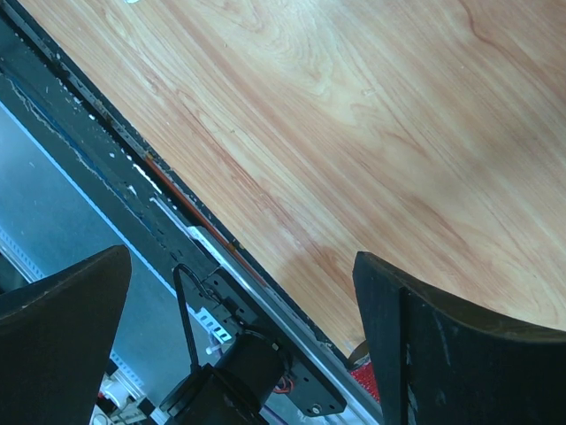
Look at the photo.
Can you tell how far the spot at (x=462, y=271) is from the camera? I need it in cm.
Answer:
26.2 cm
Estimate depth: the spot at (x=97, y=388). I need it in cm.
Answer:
11.6 cm
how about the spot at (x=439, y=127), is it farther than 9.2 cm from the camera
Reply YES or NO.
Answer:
YES
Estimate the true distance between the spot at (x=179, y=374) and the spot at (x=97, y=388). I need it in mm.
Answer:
527 mm
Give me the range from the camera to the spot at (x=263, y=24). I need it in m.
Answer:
0.244 m
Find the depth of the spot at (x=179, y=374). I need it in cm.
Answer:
59.1 cm
